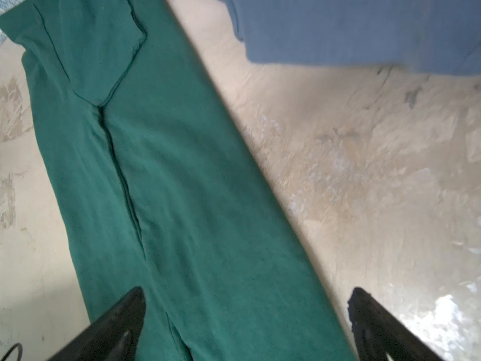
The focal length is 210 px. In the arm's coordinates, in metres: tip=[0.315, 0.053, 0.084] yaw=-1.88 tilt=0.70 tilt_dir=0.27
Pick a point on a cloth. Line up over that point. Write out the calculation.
Cloth: pixel (177, 225)
Going straight down, the gripper lands at: (283, 266)
Offset right in the image ≈ -0.098 m
Offset up in the image ≈ 0.027 m
Image right, in the arm's axes = (cos(yaw), sin(yaw)) = (cos(-1.88), sin(-1.88)) = (-0.304, -0.953)
Image up, in the arm's axes = (-sin(yaw), cos(yaw)) = (0.953, -0.304)
Move = offset right × image right + offset up × image up = -0.098 × (-0.304, -0.953) + 0.027 × (0.953, -0.304) = (0.056, 0.085) m
Target = tip + move = (0.315, 0.053) + (0.056, 0.085) = (0.371, 0.138) m
Distance to move = √(0.056² + 0.085²) = 0.102 m
Already lined up (within 0.02 m)? 0.102 ≥ 0.02, so no
